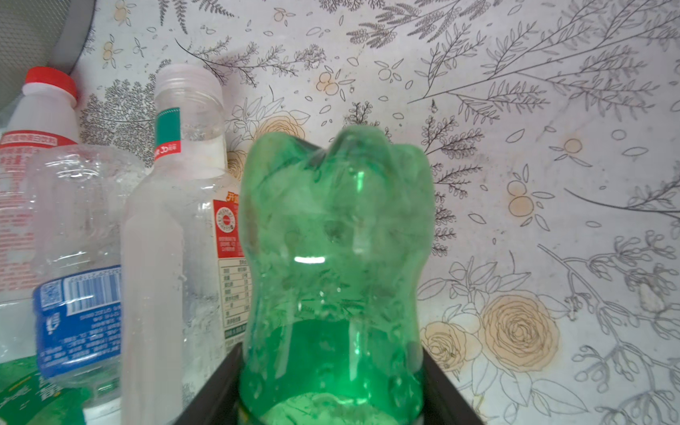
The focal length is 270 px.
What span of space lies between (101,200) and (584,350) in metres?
0.283

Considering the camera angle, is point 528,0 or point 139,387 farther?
point 528,0

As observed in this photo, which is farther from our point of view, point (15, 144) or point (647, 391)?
point (15, 144)

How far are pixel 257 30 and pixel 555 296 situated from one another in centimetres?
25.6

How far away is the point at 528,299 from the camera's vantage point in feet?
0.508

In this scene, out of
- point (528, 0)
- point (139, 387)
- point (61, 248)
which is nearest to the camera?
point (139, 387)

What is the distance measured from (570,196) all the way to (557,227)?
0.71 inches

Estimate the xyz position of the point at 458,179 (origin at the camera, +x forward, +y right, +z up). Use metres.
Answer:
(0.167, 0.072, 0.019)

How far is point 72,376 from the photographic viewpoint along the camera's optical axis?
137 millimetres

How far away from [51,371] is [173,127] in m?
0.135

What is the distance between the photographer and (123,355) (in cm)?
12.9

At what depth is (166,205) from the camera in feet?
0.441

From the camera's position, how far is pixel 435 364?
3.24 inches

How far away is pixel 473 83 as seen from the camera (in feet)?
0.559

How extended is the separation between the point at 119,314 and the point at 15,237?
92 mm

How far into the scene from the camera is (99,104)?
225 millimetres

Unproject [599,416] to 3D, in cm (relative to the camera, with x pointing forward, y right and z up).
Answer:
(14.5, 13.1, -9.7)

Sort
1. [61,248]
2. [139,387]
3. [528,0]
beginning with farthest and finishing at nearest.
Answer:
[528,0] → [61,248] → [139,387]

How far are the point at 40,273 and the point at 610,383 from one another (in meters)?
0.311

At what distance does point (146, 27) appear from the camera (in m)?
0.223

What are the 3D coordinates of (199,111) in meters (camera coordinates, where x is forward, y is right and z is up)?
(0.158, -0.085, 0.057)

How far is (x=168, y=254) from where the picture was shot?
0.131 m
